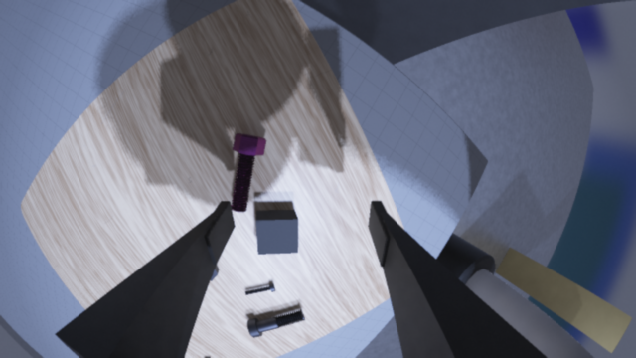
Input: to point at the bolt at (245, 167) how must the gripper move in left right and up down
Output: Left by 3.7cm / up by 1.7cm.
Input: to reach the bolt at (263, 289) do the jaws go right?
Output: Nope.
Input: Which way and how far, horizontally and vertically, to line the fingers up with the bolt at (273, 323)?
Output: Left by 2.9cm / down by 12.1cm.
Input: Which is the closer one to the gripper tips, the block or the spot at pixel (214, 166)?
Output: The block.
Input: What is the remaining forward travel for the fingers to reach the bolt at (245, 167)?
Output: 3.0cm.
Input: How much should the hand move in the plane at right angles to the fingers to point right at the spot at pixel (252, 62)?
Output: Left by 3.5cm / up by 8.5cm.
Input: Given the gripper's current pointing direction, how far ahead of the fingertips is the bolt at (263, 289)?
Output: 1.9cm.
